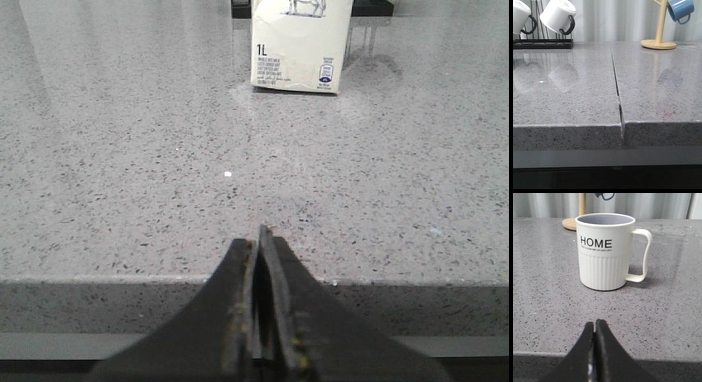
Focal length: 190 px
my fingertips and the cream mug at (604, 252): how far apart?
A: 0.147 meters
B: 0.015 meters
C: 0.069 meters
D: 0.032 meters
A
